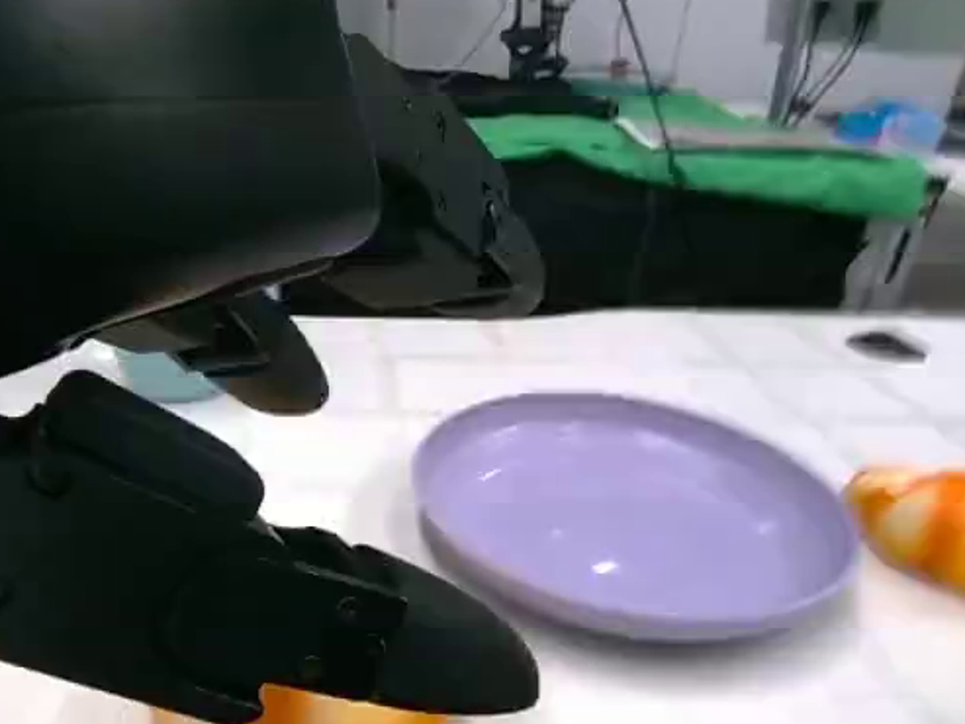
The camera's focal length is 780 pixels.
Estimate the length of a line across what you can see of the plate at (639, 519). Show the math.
Physical size ~ 18.8 cm
Opposite edges: (414, 472), (854, 565)
Size in the image = sqrt((854 - 414)**2 + (565 - 472)**2) = 450 px
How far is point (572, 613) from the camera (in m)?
0.286
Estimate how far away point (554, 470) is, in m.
0.407
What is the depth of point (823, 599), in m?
0.278
